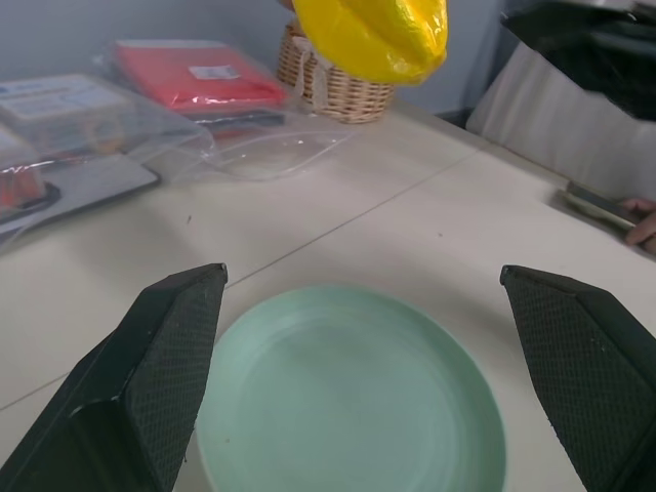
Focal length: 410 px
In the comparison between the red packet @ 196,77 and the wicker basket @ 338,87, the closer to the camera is the red packet.
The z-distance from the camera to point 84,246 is 335 millimeters.
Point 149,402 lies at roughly 61 millimeters from the camera.
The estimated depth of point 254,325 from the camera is 289 millimeters.
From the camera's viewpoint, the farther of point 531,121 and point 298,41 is point 531,121.
